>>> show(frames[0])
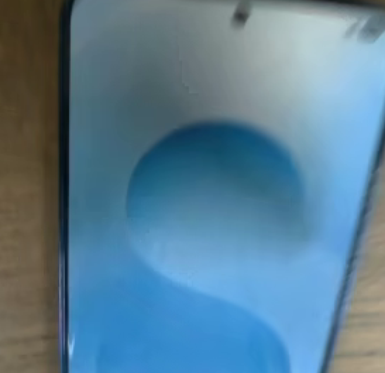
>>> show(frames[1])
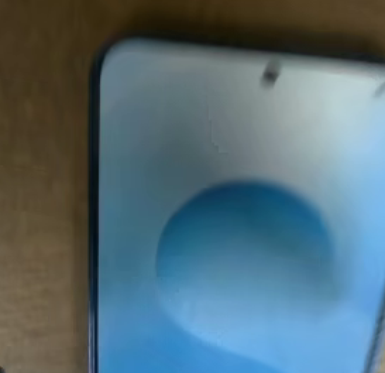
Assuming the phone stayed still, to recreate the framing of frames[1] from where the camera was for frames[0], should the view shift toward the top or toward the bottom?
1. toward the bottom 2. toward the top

2. toward the top

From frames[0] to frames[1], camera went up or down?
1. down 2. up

2. up

